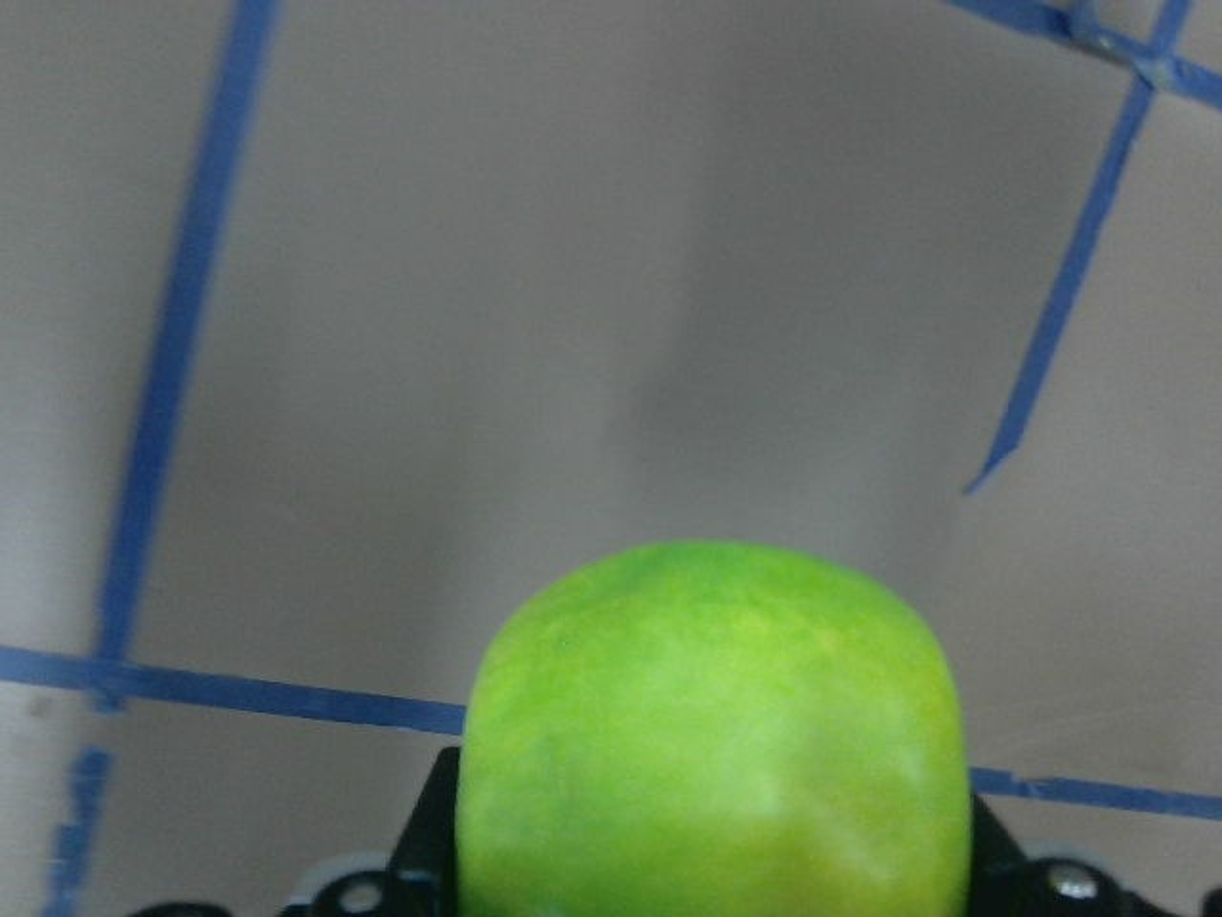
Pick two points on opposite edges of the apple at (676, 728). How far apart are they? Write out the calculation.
Physical size ≈ 8.4 cm
Edge pixels: (464, 728), (961, 728)
Size in pixels = 961 - 464 = 497 px
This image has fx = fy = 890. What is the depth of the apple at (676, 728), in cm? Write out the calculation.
Depth = focal length × physical size / size in pixels = 890 × 8.4 / 497 = 15.0 cm
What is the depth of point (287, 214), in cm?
22.2
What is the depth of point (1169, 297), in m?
0.280
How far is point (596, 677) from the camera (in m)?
0.146
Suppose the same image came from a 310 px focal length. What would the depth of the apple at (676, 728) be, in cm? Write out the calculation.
Depth = focal length × physical size / size in pixels = 310 × 8.4 / 497 = 5.2 cm
